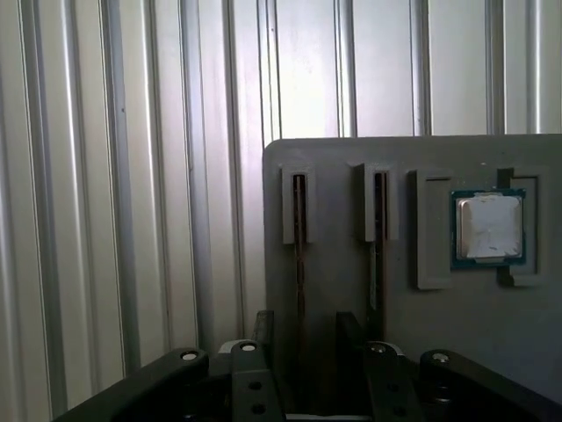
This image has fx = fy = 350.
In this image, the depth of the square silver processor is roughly 6.4 inches.
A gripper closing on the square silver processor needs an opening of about 1.3 inches.
